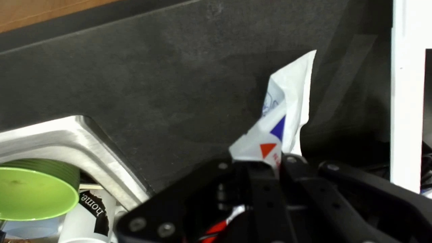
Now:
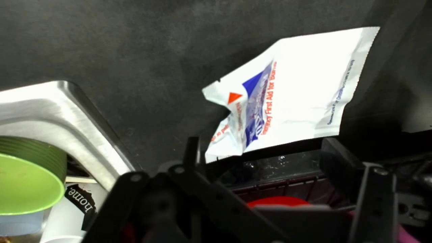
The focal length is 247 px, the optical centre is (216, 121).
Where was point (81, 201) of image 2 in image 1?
[93, 206]
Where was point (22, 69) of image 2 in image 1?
[47, 108]
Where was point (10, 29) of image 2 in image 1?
[39, 81]
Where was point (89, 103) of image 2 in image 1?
[100, 130]
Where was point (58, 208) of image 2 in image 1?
[73, 212]
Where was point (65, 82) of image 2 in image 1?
[81, 116]
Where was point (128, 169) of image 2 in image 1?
[133, 181]
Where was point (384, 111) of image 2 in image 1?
[356, 124]
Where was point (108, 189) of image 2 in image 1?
[117, 197]
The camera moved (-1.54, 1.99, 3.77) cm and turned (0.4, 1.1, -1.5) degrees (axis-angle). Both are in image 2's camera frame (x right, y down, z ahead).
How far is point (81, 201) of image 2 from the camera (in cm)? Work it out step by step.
Same point in image 1: (93, 206)
Lens distortion: small
With the camera's turn undone = (93, 206) rotated by (-0.4, -1.1, 1.5) degrees = (84, 205)
Disparity in y = 205 - 201 = 4 px, too small to triangulate
Estimated depth: about 42.2 cm
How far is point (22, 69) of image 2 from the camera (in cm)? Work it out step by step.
Same point in image 1: (47, 108)
Lens distortion: small
With the camera's turn undone = (47, 108) rotated by (-0.4, -1.1, 1.5) degrees = (40, 105)
Disparity in y = 105 - 69 = 36 px
Pixels from centre = 105 - 121 = -16 px
Depth = (focal length * move down - pixels from centre * move ahead) / disparity = (247 * 1.99 - (-16) * 3.77) / 36 = (491.53 - (-60.32)) / 36 = 551.85 / 36 = 15.3 cm
